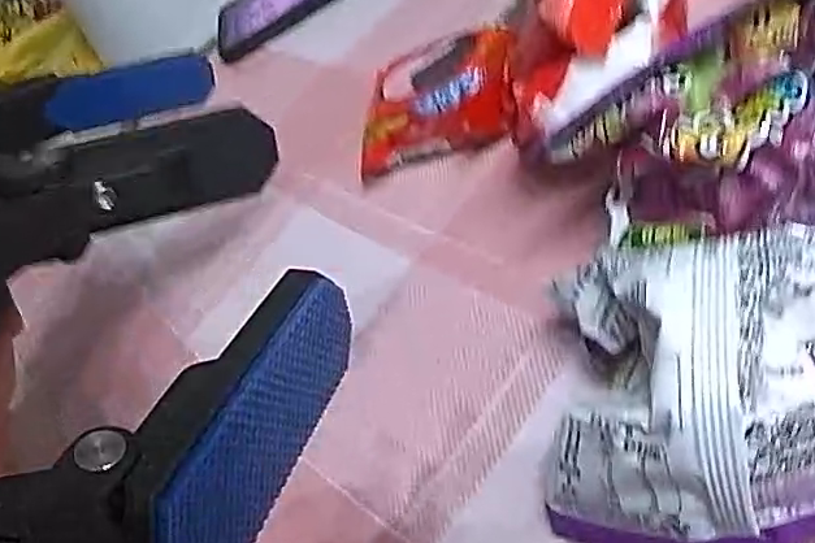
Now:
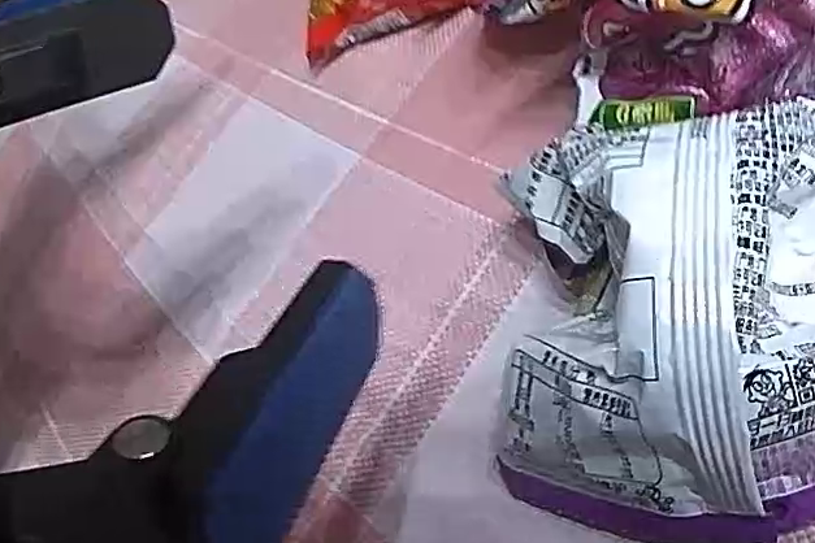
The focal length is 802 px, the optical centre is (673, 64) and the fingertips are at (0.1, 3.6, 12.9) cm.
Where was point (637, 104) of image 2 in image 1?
[658, 227]
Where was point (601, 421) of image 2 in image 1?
[636, 464]
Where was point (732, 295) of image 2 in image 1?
[736, 371]
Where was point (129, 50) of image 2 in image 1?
[233, 169]
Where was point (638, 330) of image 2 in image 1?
[667, 394]
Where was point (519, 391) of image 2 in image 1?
[568, 447]
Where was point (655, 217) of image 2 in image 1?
[679, 313]
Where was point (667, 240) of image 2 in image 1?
[688, 330]
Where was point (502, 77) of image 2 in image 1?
[541, 201]
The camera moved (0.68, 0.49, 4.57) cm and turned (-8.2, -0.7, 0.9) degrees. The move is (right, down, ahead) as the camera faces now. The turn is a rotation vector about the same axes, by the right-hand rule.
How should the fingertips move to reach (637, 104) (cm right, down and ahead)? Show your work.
Match in image 1: (658, 227)
Lens distortion: small
Without the rotation = (658, 227) rotated by (8.2, 0.7, -0.9) degrees = (670, 110)
Parallax in x = 670 - 637 = 33 px
Pixels from centre = 670 - 673 = -3 px
Depth = (focal length * move right - pixels from centre * move ahead) / parallax = (802 * 0.68 - (-3) * 4.57) / 33 = (545.36 - (-13.71)) / 33 = 559.07 / 33 = 16.9 cm
Right of the camera = (x - centre x) * depth / focal length = (637 - 673) * 16.9 / 802 = -0.8 cm
Down from the camera = (y - centre y) * depth / focal length = (104 - 64) * 16.9 / 802 = 0.8 cm
From the fingertips = (right, down, depth) - fingertips = (-0.8, 0.8, 16.9) - (0.1, 3.6, 12.9) = (-0.9, -2.8, 4.0) cm
Would closing now pinch that exact spot? no
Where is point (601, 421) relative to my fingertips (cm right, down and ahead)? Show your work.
Match in image 1: (636, 464)
Lens distortion: too large to triangulate
Estimated depth ~ 11.4 cm
Right of the camera ~ -1.1 cm
Down from the camera ~ 5.5 cm
From the fingertips = (right, down, depth) - fingertips = (-1.1, 5.5, 11.4) - (0.1, 3.6, 12.9) = (-1.2, 1.9, -1.5) cm
Would closing now pinch that exact spot? maybe
